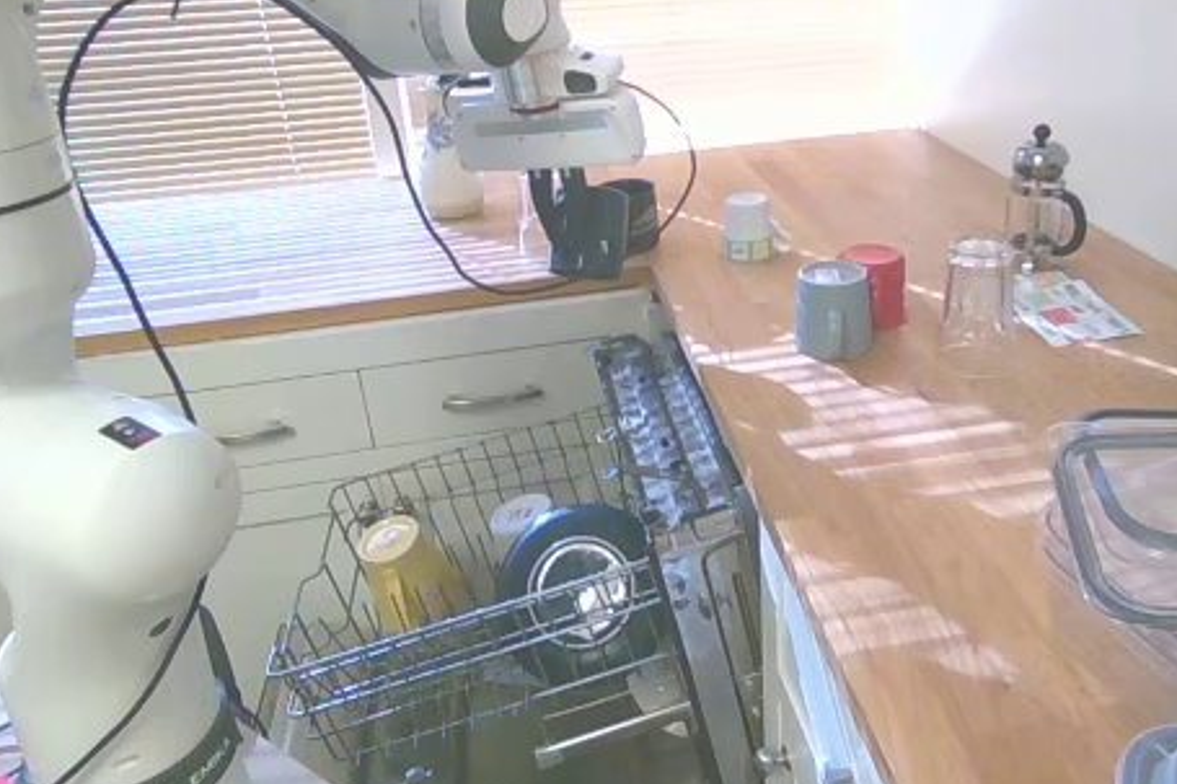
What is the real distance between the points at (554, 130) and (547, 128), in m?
0.009
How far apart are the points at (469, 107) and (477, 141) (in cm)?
3.6
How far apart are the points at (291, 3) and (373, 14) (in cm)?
7.7
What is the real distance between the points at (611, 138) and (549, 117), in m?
0.066
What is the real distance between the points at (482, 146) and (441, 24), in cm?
20.3
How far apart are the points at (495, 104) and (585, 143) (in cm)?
9.9
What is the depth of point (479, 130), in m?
1.029
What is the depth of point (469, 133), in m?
1.030
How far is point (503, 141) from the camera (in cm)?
102.6
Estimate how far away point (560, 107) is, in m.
0.991
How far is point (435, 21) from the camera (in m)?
0.846
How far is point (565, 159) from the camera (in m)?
1.019
